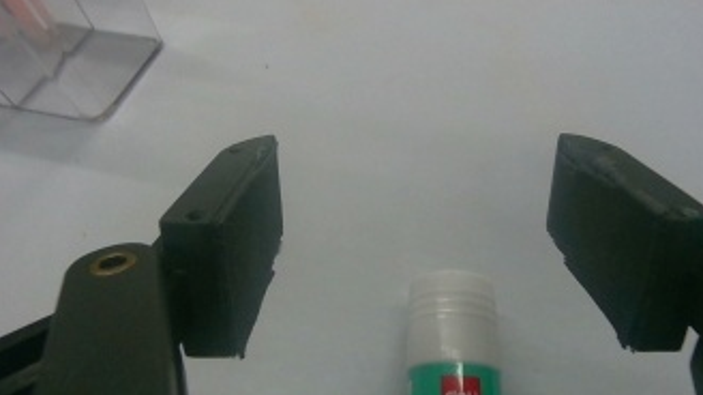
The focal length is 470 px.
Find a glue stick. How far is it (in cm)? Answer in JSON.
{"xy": [451, 357], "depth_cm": 12.0}
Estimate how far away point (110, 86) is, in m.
0.21
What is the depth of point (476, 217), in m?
0.17
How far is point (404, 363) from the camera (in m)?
0.14
